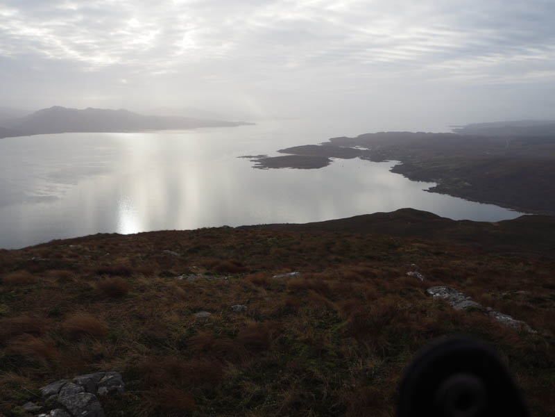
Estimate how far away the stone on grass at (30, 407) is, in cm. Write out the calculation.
Opposite edges: (23, 405), (40, 410)
Real span ≈ 25.3 cm
Span in the image = √((40 - 23)² + (410 - 405)²) = 18 px
Focal length ≈ 300 px
Distance = focal length · real span / span in the image = 300 · 25.3 / 18 = 421.7 cm
